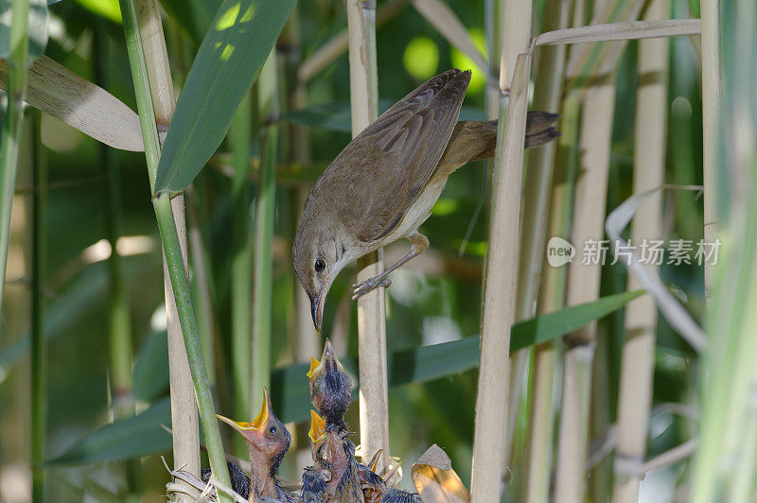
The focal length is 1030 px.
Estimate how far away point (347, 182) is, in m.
0.394
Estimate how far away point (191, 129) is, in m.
0.276
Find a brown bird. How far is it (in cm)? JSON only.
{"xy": [393, 182], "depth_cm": 39.6}
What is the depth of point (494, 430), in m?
0.298
